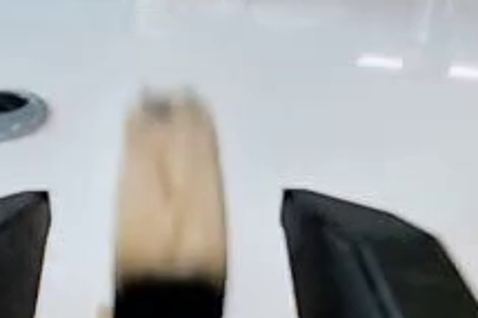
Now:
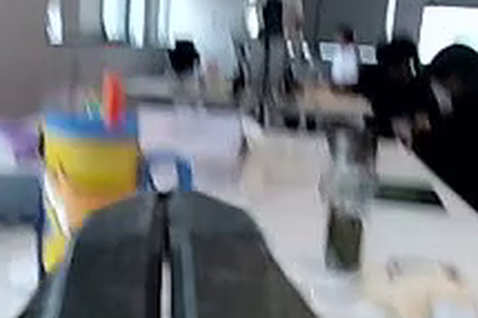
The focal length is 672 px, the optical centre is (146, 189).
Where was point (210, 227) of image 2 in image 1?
on the gripper
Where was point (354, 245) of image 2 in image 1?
out of view
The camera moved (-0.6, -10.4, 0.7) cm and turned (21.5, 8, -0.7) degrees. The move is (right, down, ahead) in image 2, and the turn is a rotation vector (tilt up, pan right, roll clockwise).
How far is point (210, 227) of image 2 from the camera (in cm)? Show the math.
Match in image 1: it moves with the camera, so can't triangulate
Depth by eye ≈ 8.0 cm
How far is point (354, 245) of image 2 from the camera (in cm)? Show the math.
Match in image 1: out of view, so can't triangulate
Depth by eye ≈ 85.0 cm
